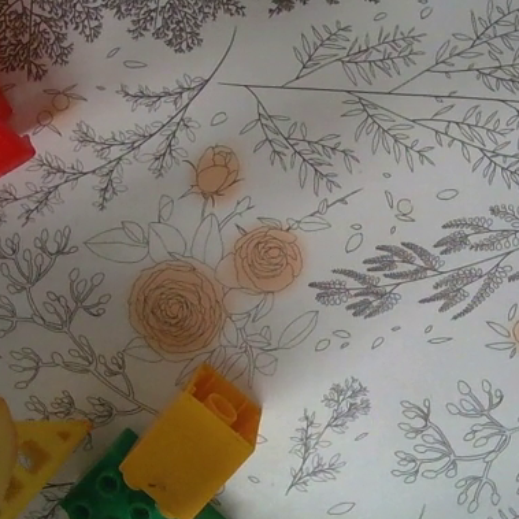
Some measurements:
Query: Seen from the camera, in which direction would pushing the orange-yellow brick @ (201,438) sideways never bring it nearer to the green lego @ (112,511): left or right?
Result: right
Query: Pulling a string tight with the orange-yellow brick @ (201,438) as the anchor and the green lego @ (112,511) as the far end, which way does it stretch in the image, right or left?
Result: left
